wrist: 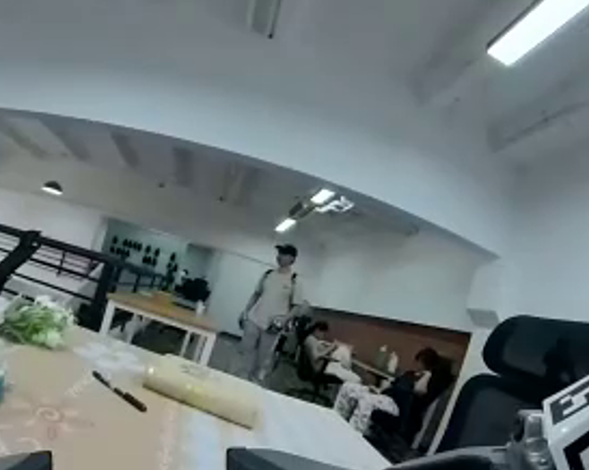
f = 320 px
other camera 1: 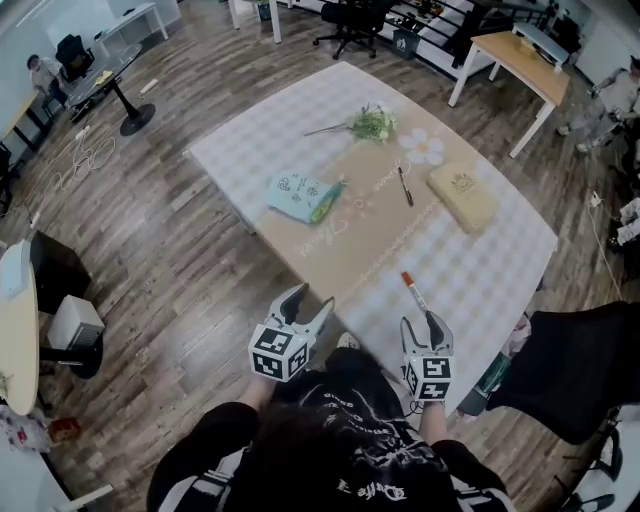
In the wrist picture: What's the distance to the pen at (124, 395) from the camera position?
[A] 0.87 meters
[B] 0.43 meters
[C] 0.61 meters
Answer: [B]
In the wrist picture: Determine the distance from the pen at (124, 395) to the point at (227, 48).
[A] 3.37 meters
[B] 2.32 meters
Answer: [A]
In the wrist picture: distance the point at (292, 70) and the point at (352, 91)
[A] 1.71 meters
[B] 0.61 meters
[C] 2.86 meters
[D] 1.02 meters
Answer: [B]
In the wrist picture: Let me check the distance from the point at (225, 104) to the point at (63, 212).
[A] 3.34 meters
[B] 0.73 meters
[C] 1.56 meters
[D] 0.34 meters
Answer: [A]
